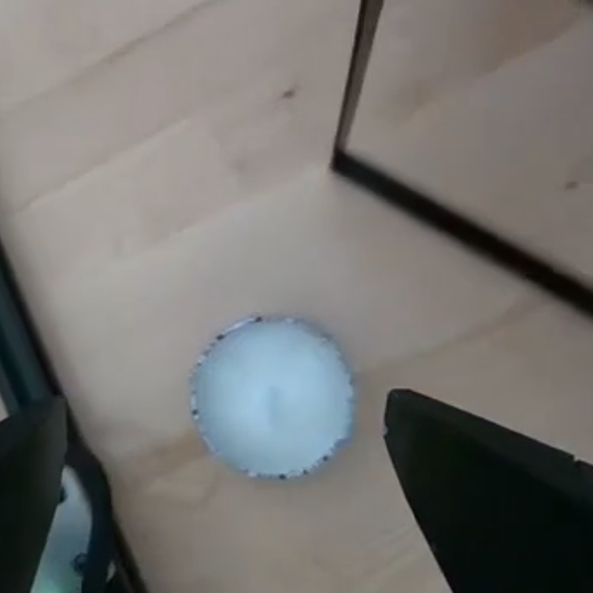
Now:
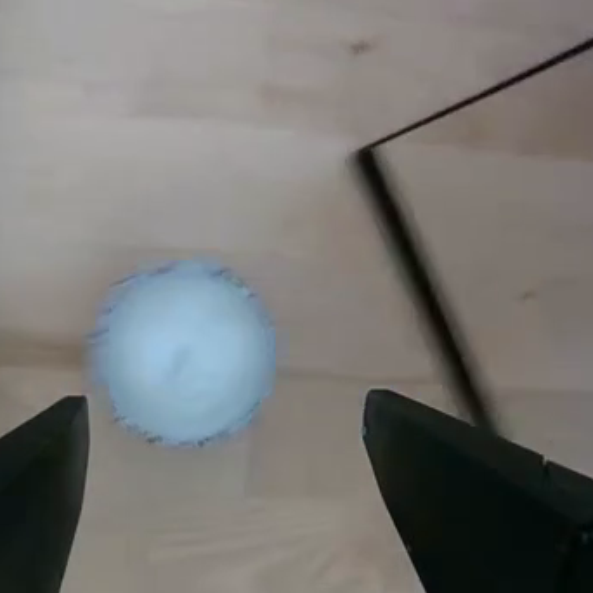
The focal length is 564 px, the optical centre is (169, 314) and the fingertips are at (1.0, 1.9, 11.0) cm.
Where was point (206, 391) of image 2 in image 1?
[312, 414]
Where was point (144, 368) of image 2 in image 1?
[247, 422]
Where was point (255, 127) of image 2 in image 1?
[242, 198]
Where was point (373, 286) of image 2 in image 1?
[415, 255]
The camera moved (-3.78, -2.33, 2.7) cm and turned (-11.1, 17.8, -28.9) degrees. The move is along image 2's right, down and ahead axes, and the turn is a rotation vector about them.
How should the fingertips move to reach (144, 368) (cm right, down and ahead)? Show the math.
Same point in image 1: (247, 422)
Lens distortion: small
With the camera's turn undone = (247, 422) rotated by (11.1, -17.8, 28.9) degrees = (42, 296)
Disparity in x = 42 − 144 = -102 px
Pixels from centre = 42 − 169 = -127 px
Depth = (focal length × move right − pixels from centre × move ahead) ÷ disparity = (564 × (-3.78) − (-127) × 2.7) ÷ (-102) = (-2131.92 − (-342.9)) ÷ (-102) = -1789.02 ÷ (-102) = 17.5 cm
Right of the camera = (x − centre x) × depth ÷ focal length = (144 − 169) × 17.5 ÷ 564 = -0.8 cm
Down from the camera = (y − centre y) × depth ÷ focal length = (368 − 314) × 17.5 ÷ 564 = 1.7 cm
From the fingertips = (right, down, depth) − fingertips = (-0.8, 1.7, 17.5) − (1.0, 1.9, 11.0) = (-1.8, -0.2, 6.5) cm
If I closed now, would that point be between the fingertips? no
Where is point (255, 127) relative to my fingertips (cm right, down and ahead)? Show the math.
Same point in image 1: (242, 198)
Lens distortion: small
With the camera's turn undone = (242, 198) rotated by (11.1, -17.8, 28.9) degrees = (150, 92)
Disparity in x = 150 − 255 = -105 px
Pixels from centre = 150 − 169 = -19 px
Depth = (focal length × move right − pixels from centre × move ahead) ÷ disparity = (564 × (-3.78) − (-19) × 2.7) ÷ (-105) = (-2131.92 − (-51.3)) ÷ (-105) = -2080.62 ÷ (-105) = 19.8 cm
Right of the camera = (x − centre x) × depth ÷ focal length = (255 − 169) × 19.8 ÷ 564 = 3.0 cm
Down from the camera = (y − centre y) × depth ÷ focal length = (127 − 314) × 19.8 ÷ 564 = -6.6 cm
From the fingertips = (right, down, depth) − fingertips = (3.0, -6.6, 19.8) − (1.0, 1.9, 11.0) = (2.0, -8.5, 8.8) cm
If I closed now, would that point be between the fingertips? no
